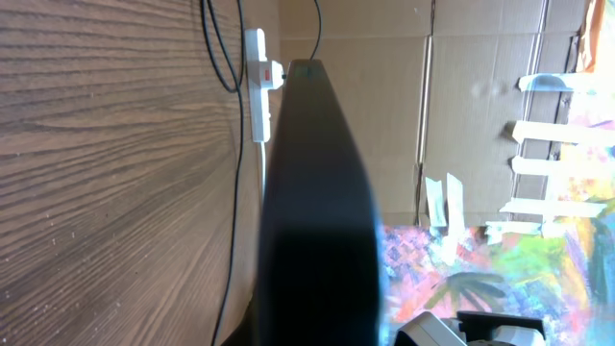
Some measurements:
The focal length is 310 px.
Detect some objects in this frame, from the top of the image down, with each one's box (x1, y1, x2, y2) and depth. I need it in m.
brown cardboard sheet: [280, 0, 431, 225]; 0.919 m
brown cardboard sheet: [423, 0, 583, 226]; 0.893 m
white power plug: [245, 29, 283, 142]; 0.555 m

